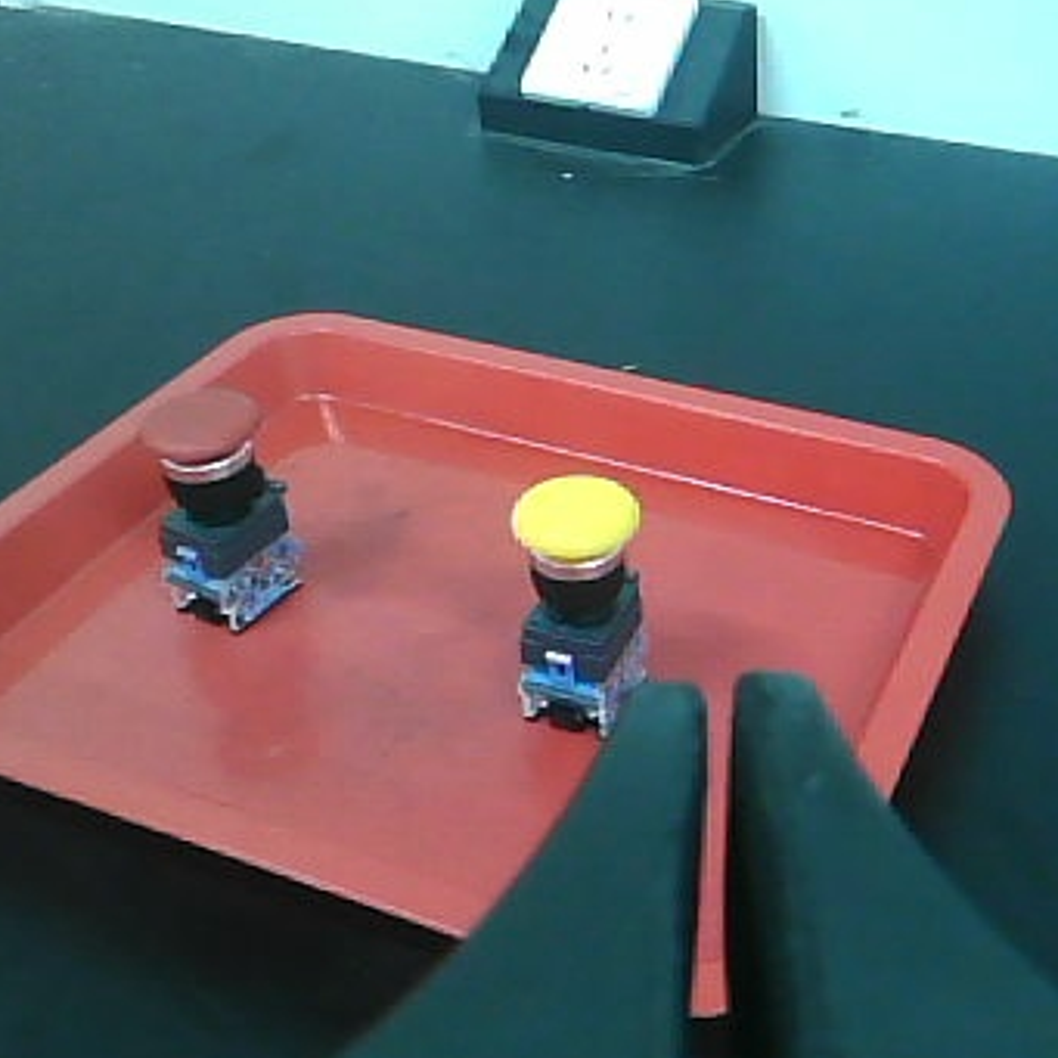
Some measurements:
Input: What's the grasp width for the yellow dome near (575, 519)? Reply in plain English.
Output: 38 millimetres, roughly.
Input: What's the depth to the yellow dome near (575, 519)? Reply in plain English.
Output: 453 millimetres, roughly.
